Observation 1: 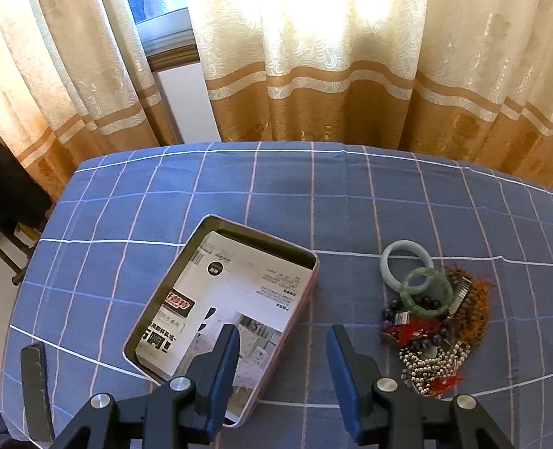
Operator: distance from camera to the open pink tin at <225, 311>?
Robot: I'd say 30.3cm.
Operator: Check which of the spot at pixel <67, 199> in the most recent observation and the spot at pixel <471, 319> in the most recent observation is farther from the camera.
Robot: The spot at pixel <67, 199> in the most recent observation lies farther out.
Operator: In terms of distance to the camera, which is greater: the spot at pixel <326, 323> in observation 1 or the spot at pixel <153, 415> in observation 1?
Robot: Farther: the spot at pixel <326, 323> in observation 1
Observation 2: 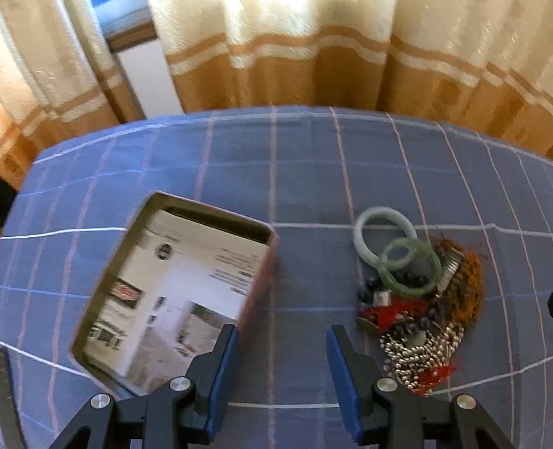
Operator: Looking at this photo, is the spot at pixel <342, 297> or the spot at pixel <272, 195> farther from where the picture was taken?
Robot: The spot at pixel <272, 195> is farther.
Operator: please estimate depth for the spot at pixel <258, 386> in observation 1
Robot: Somewhere near 21.4cm.
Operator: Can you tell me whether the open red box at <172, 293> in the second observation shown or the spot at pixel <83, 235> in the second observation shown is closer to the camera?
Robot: The open red box at <172, 293> in the second observation shown is closest.
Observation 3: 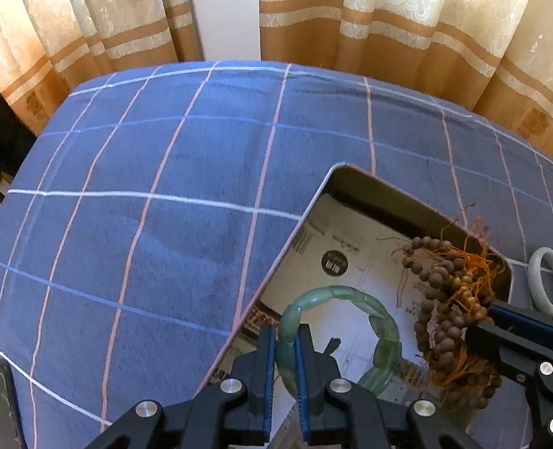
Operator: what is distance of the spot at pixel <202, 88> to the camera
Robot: Estimated at 27.2cm.
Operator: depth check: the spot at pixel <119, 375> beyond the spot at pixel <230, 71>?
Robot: no
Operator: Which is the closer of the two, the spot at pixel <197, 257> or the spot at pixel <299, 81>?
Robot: It's the spot at pixel <197, 257>.
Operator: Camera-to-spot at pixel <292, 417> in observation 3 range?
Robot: It's 13.9cm away.
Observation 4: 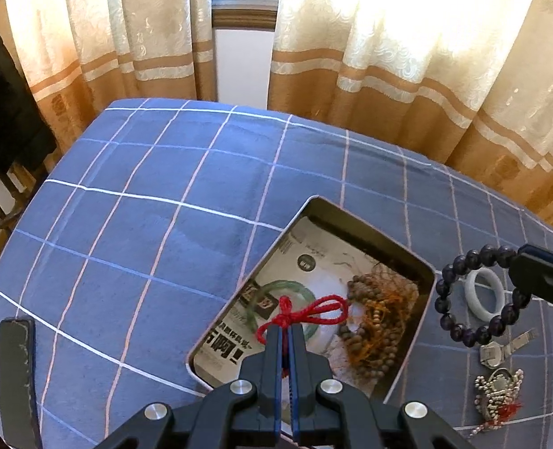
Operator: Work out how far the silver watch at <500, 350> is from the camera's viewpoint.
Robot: About 22.5cm.
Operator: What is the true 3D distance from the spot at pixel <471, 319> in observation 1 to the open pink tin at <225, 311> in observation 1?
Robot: Roughly 28.8cm in a straight line.
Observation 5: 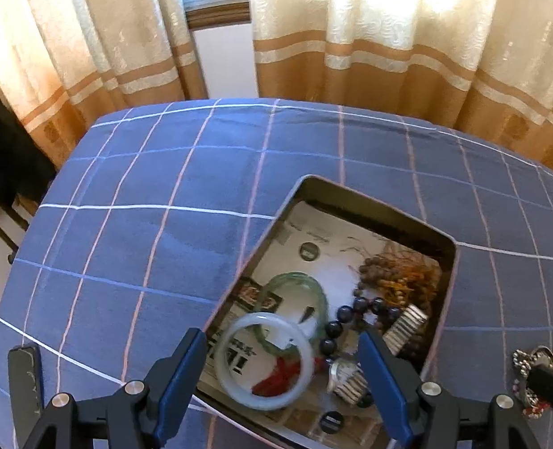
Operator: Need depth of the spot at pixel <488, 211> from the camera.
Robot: 26.3cm, roughly.
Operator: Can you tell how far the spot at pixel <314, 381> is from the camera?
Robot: About 18.3cm from the camera.
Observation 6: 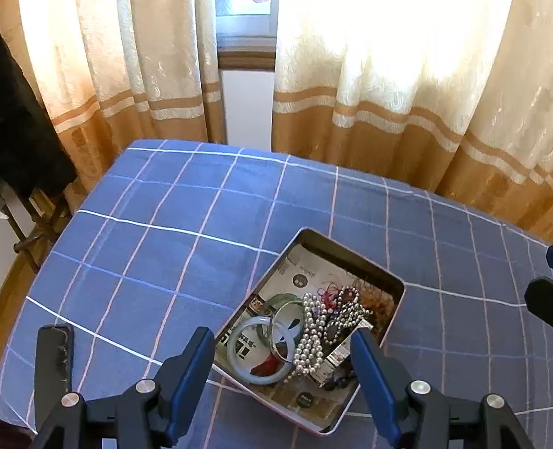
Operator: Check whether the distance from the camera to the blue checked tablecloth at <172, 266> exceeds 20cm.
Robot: yes
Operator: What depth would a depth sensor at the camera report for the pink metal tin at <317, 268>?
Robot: Estimated at 35.2cm.
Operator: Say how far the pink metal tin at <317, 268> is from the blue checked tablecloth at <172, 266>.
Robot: approx 19.4cm
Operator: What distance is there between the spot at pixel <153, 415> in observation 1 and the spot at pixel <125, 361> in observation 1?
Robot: I'd say 28.6cm.
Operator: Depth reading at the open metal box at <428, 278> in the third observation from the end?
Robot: It's about 23.9cm away.
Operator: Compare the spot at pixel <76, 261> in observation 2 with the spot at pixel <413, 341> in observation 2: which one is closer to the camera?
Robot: The spot at pixel <413, 341> in observation 2, it seems.
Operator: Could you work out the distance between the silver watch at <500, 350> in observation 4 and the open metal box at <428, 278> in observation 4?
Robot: Straight line: 15.7cm.
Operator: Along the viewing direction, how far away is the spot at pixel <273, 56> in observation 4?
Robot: Somewhere near 58.3cm.
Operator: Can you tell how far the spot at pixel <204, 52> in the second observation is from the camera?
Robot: Roughly 59.6cm from the viewpoint.
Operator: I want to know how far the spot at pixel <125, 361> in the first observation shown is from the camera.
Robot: It's about 27.0cm away.
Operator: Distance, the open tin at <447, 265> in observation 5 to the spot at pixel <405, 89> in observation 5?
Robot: Estimated: 62.8cm.
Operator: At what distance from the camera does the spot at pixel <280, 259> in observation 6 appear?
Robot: It's 32.0cm away.
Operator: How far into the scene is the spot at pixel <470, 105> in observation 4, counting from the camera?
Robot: The camera is 52.7cm from the spot at pixel <470, 105> in observation 4.
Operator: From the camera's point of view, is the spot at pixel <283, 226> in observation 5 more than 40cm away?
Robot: no
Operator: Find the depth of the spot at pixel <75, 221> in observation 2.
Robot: 31.7cm.
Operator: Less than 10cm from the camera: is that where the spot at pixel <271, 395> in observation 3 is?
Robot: yes
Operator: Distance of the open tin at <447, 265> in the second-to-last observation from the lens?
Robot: Maybe 19.9cm.
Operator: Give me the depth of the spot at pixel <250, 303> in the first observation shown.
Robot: 30.6cm from the camera.
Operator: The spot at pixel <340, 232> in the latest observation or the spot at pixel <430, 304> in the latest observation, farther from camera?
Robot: The spot at pixel <340, 232> in the latest observation lies farther out.
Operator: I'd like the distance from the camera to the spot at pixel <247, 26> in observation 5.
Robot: It's roughly 59.0cm from the lens.
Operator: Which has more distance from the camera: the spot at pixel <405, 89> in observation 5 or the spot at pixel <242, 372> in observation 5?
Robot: The spot at pixel <405, 89> in observation 5 lies farther out.
